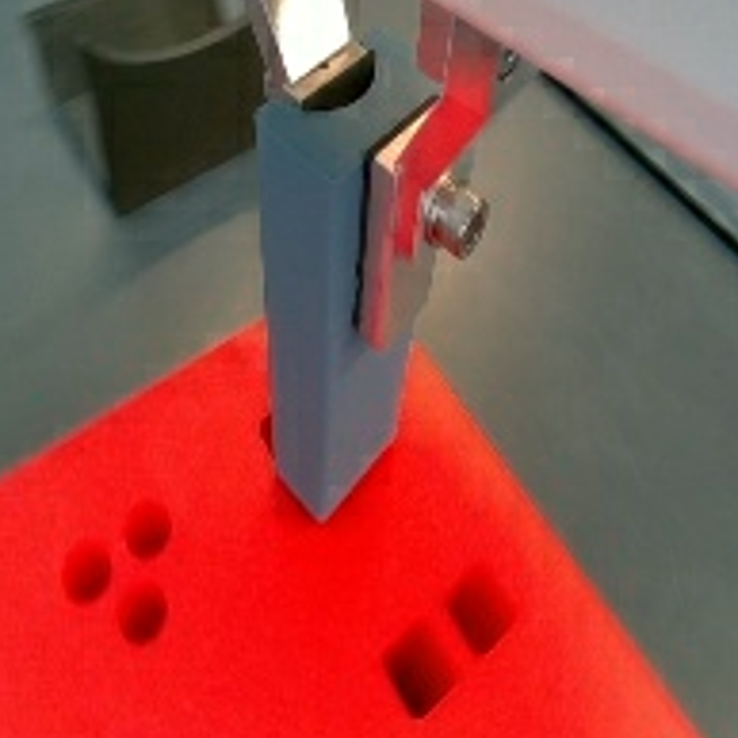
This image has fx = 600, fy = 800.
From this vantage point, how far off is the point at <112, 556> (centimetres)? 17.5 cm
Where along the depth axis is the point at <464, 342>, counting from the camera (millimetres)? 303 mm
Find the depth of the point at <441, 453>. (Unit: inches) 8.3 in
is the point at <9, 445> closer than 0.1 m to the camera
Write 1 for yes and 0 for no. 0
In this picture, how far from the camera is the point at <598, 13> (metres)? 0.068 m
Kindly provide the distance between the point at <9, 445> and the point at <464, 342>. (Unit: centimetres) 21.1 cm
